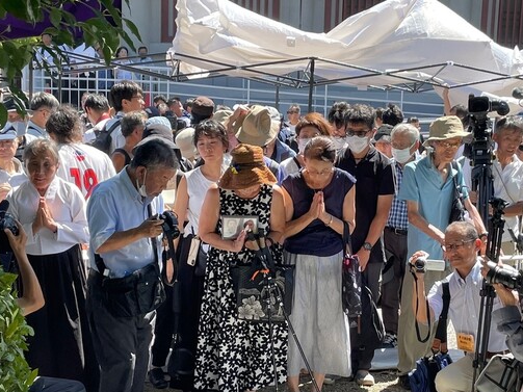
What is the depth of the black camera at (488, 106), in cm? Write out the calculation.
Edges: (468, 103), (508, 106)
Real span ≈ 24.6 cm
Apparent span = √((508 − 468)² + (106 − 103)²) = 40 px
Focal length ≈ 930 px
Distance = focal length × real span / apparent span = 930 × 24.6 / 40 = 572.0 cm
